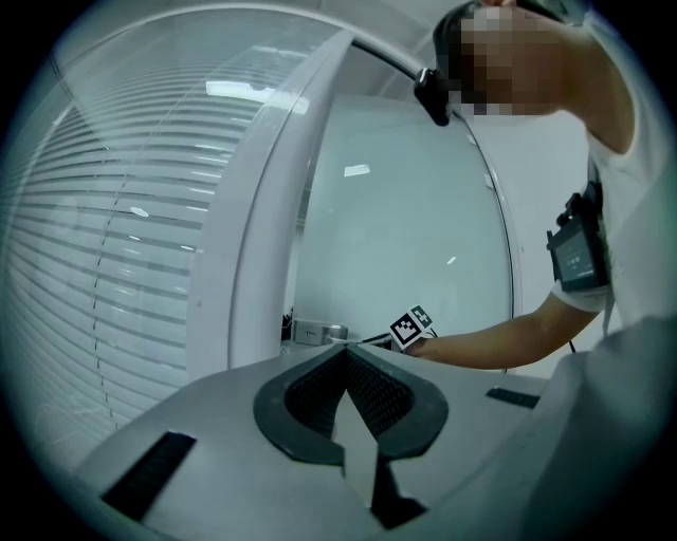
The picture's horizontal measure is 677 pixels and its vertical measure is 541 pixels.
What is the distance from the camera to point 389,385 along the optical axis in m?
0.064

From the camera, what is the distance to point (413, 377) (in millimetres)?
61

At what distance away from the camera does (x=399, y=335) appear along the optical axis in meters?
0.324

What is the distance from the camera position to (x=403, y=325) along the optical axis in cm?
32.9

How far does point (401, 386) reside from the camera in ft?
0.191

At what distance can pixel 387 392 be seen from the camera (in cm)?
6.3

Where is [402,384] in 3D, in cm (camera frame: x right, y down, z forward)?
(2.8, 5.1, 5.8)

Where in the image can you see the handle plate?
[312, 333]

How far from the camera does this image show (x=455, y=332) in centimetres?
51.5

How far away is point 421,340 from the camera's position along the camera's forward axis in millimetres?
314
